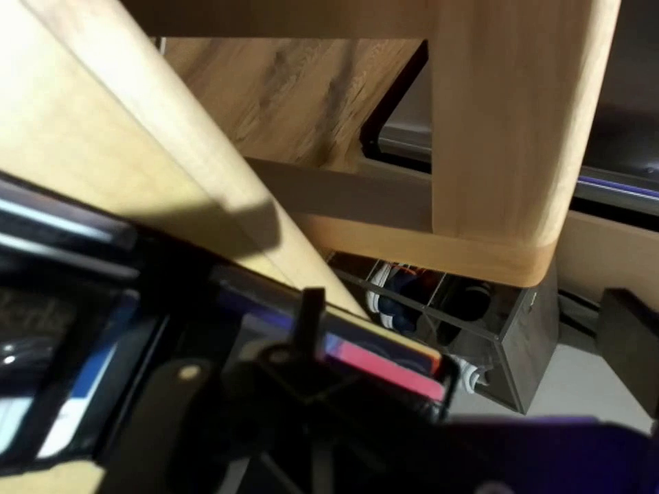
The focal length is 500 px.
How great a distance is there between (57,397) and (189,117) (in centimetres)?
9.8

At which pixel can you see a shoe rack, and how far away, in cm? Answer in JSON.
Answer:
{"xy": [527, 343], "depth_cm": 128.0}

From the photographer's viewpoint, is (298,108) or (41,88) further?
(298,108)

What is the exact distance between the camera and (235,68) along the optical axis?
1085mm

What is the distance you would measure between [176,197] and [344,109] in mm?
1288

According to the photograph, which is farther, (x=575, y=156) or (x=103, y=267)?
(x=575, y=156)

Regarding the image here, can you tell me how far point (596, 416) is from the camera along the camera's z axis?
1.37 meters

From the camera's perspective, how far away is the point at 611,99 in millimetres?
1201

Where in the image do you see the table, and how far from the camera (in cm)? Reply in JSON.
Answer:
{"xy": [27, 116], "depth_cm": 13.7}

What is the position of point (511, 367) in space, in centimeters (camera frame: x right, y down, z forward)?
(45.8, 30.3, 123.4)

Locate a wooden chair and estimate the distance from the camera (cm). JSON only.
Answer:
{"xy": [496, 123], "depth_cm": 19.1}

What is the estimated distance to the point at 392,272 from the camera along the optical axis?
53.30 inches

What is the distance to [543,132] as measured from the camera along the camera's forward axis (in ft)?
0.60

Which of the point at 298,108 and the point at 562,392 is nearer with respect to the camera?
the point at 298,108

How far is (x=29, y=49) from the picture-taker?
0.13 metres

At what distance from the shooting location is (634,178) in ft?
3.36

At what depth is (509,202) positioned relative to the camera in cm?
20.5

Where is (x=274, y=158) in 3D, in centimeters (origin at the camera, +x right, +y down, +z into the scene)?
(-13.3, -22.0, 126.2)

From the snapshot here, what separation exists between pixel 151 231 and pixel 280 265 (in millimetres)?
70

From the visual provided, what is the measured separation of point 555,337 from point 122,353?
1.56 meters

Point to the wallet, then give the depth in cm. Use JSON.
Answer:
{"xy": [13, 343], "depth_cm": 14.6}
